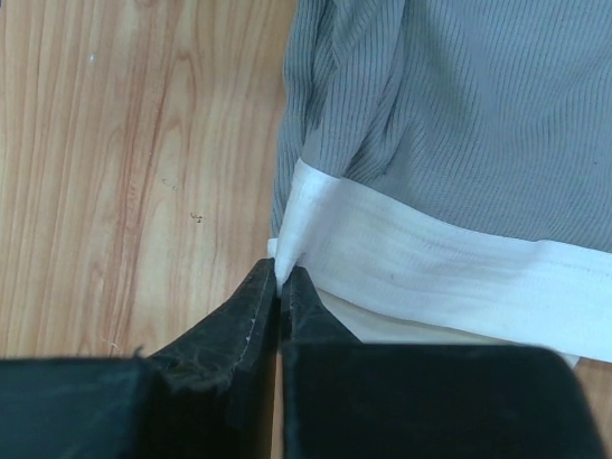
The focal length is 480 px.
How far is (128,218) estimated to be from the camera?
0.176 metres

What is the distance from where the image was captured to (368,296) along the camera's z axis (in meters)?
0.151

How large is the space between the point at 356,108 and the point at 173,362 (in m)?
0.091

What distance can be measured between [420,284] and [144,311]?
0.100 metres

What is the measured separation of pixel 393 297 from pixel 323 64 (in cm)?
7.7

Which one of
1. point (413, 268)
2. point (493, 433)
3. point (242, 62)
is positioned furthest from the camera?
point (242, 62)

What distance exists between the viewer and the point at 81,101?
0.176 m

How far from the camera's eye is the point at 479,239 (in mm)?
149

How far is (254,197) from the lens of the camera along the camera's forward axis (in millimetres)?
174

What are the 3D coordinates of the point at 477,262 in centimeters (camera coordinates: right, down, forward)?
(5.3, 1.0, 15.0)

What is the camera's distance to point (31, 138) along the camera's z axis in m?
0.177

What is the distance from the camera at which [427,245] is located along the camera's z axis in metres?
0.147

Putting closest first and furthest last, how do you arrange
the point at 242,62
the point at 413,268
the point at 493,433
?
the point at 493,433
the point at 413,268
the point at 242,62

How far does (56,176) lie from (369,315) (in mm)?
125

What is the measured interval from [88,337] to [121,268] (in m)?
0.029

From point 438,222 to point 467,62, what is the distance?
0.051 m

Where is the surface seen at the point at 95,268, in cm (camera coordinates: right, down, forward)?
(-7.8, 1.4, 17.7)

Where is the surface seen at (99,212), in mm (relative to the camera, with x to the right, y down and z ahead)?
(-77, -6, 177)

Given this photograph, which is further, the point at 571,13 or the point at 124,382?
the point at 571,13

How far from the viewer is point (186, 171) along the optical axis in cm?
17.5

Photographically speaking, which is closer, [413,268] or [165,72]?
[413,268]

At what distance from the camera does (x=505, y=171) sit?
0.150m

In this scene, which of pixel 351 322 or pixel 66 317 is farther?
pixel 66 317
